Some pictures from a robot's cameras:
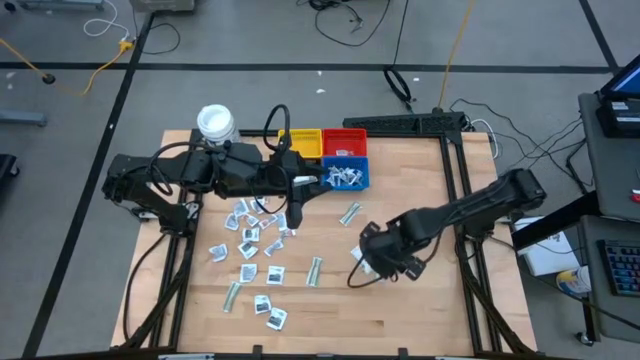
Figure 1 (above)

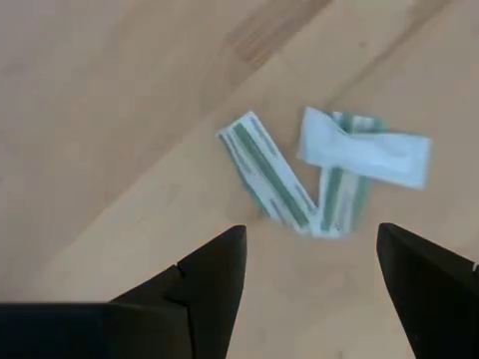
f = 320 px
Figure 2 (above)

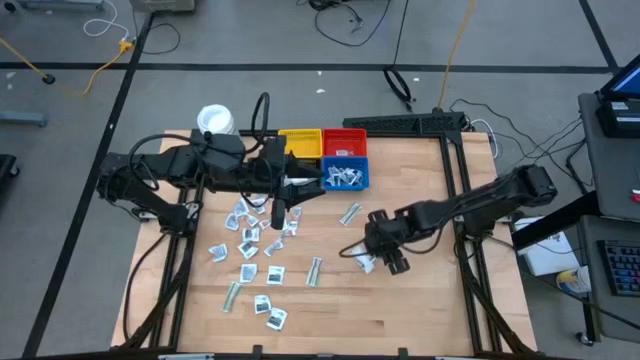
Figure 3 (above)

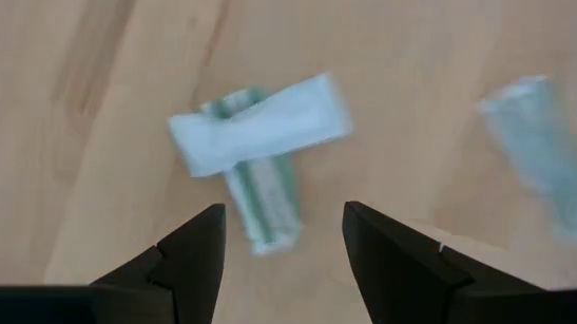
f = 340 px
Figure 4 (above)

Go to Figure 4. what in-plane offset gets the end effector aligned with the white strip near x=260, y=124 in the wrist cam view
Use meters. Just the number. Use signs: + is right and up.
-0.006, +0.009
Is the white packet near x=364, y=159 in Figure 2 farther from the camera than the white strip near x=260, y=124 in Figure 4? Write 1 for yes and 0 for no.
1
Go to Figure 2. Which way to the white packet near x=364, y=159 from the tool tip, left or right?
right
